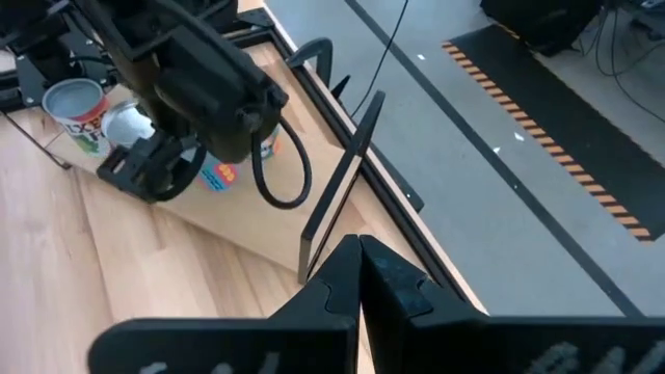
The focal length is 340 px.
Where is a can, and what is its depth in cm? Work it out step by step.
Location: (75, 102)
Endpoints: (68, 131), (105, 96)
Size in pixels = √((105 - 68)² + (131 - 96)²) = 51 px
Physical size ≈ 6.3 cm
Depth = focal length · physical size / size in pixels = 340 · 6.3 / 51 = 42.0 cm
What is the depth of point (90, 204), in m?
0.48
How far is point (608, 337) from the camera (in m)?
0.04
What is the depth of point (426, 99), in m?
1.87
